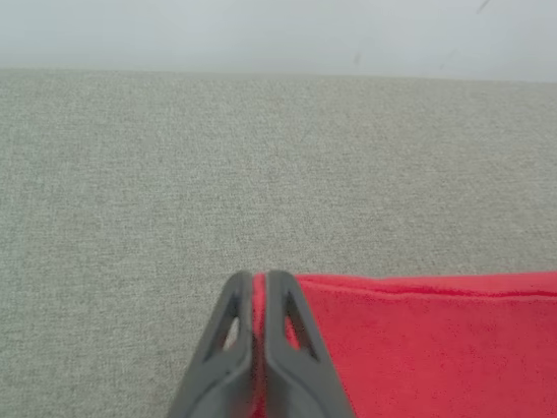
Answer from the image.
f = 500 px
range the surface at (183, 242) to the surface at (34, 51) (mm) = 337
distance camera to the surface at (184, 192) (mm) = 238
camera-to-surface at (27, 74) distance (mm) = 315
